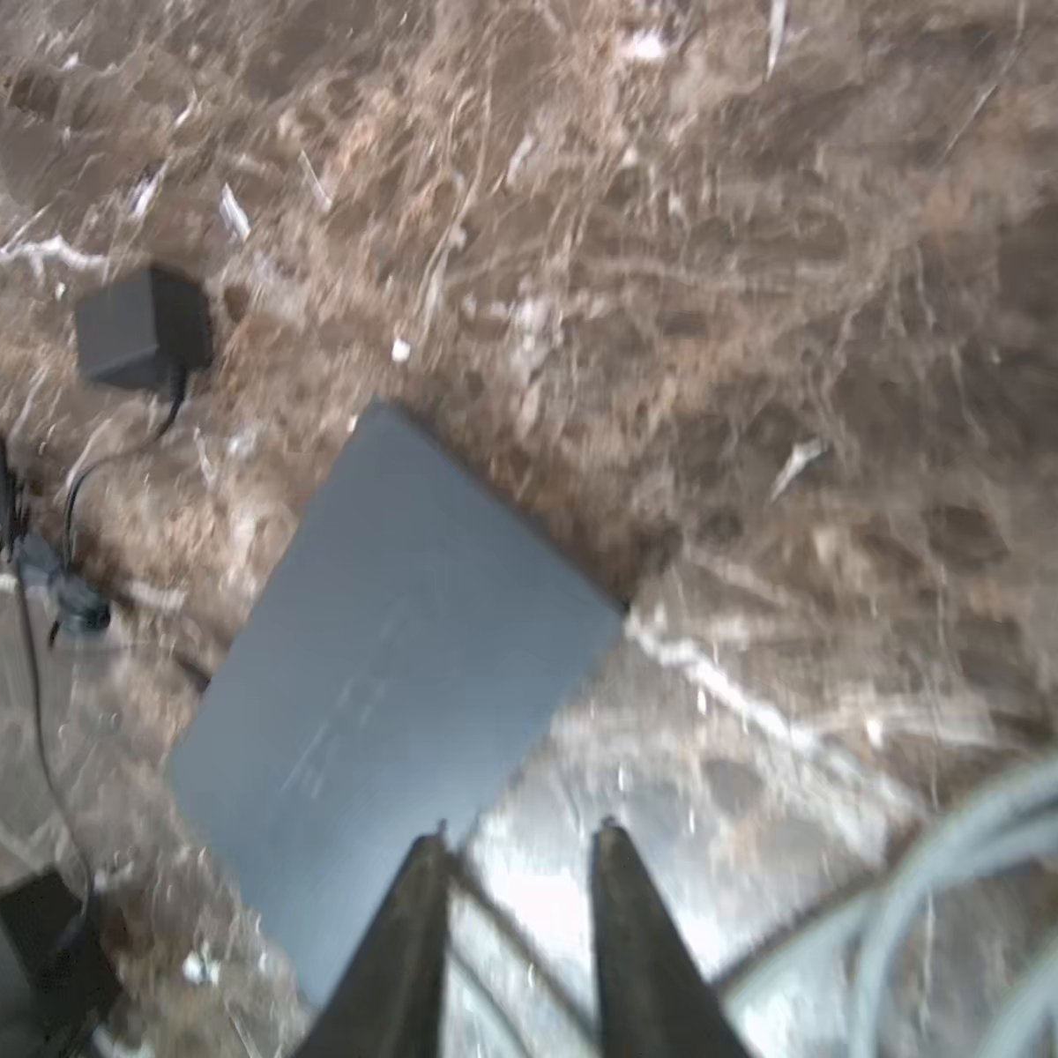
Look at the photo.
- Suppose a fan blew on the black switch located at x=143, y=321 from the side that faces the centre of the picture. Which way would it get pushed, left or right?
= left
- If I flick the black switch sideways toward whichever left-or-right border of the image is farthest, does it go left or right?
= right
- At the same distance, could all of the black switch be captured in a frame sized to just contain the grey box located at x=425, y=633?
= yes
